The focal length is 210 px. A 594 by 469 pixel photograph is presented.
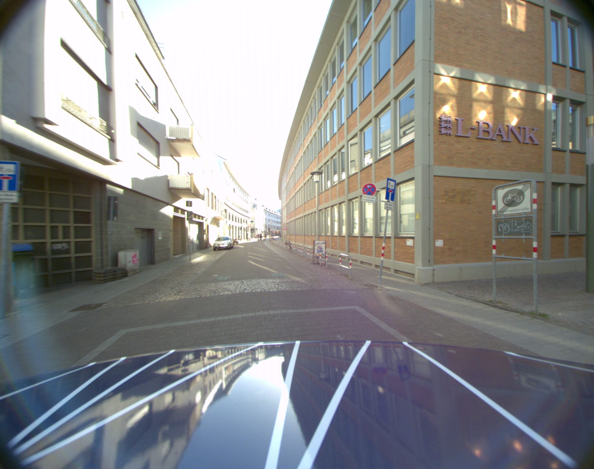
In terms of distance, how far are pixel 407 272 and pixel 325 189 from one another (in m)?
9.43

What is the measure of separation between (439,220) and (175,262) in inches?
547

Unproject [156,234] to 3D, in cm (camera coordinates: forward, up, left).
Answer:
(1148, 14, 780)

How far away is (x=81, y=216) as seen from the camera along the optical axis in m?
7.06

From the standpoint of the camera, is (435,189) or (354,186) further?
(354,186)

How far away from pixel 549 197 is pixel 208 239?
88.4ft

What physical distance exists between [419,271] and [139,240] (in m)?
12.3

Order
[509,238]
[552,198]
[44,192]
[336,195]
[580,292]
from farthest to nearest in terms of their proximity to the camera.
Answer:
[336,195] → [552,198] → [44,192] → [580,292] → [509,238]

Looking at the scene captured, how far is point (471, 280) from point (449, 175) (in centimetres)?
347

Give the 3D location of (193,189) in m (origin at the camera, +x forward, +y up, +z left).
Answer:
(13.11, 2.97, 6.58)

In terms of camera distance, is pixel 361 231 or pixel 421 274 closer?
pixel 421 274

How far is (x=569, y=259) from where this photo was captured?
26.4 feet

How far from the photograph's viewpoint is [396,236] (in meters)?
7.86

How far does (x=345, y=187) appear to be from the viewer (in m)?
11.5

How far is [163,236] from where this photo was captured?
1234 centimetres

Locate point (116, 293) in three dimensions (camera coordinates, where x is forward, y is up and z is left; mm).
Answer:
(6565, -1766, 5717)

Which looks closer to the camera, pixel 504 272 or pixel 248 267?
pixel 504 272

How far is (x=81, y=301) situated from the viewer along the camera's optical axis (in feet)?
18.8

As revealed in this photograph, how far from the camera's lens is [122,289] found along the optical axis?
6.95 m

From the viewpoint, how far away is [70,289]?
6.79m

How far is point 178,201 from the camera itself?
1475cm

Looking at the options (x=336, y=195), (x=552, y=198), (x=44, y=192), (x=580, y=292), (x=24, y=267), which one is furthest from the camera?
(x=336, y=195)

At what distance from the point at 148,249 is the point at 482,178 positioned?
14896 millimetres
